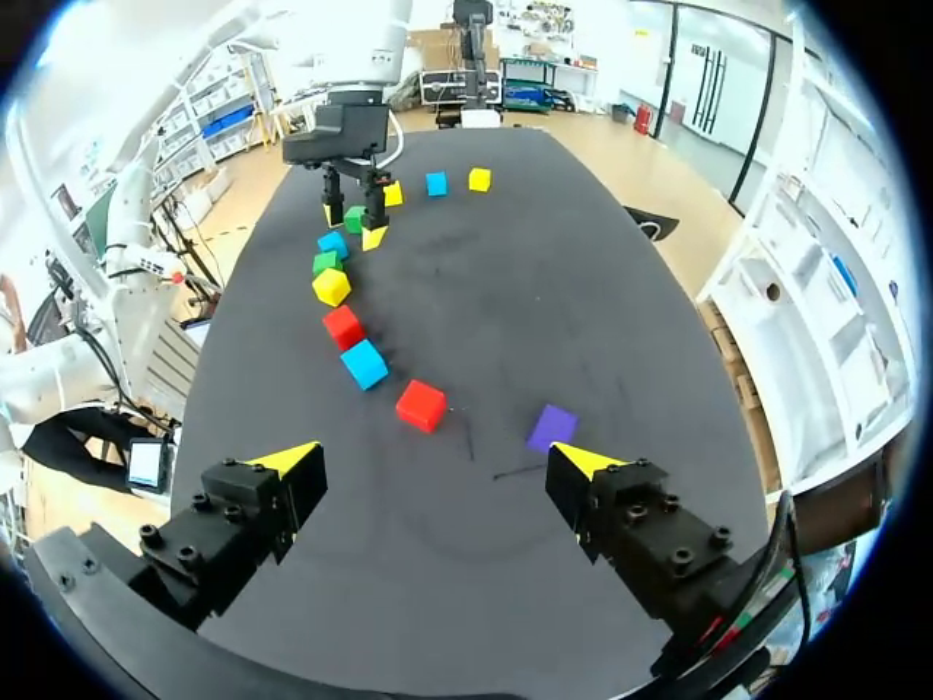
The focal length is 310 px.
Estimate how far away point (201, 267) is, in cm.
120.6
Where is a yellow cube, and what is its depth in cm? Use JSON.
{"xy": [331, 285], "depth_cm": 32.6}
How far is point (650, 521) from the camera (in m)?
0.052
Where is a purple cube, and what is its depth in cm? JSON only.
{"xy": [556, 426], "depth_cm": 22.8}
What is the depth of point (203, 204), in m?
2.106
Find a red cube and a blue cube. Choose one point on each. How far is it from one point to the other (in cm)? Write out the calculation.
Red cube: pixel (423, 404), depth ≈ 24.6 cm
Blue cube: pixel (365, 360), depth ≈ 27.2 cm
Gap in the image plane ≈ 6.4 cm
Depth gap = 27.2 - 24.6 = 2.6 cm
Straight-line distance = sqrt(gap in the image plane^2 + depth gap^2) = sqrt(6.4^2 + 2.6^2) = 6.9 cm
